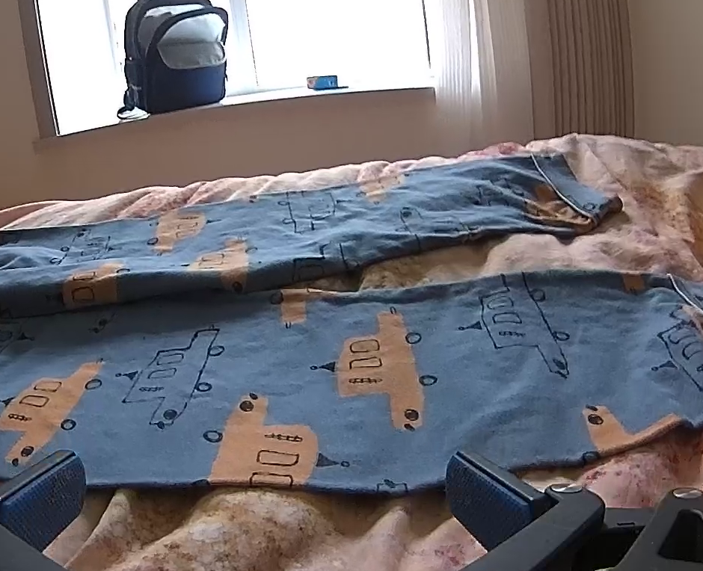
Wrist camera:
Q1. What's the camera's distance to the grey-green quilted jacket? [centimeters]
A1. No grey-green quilted jacket visible.

Q2. Estimate the true distance between the spot at pixel (80, 437) and the spot at pixel (463, 395). [centimeters]
A2. ~15.8cm.

Q3. The spot at pixel (108, 15) — depth? [centimeters]
A3. ~213.3cm.

Q4. Locate the dark blue backpack with one point.
A4. (177, 49)

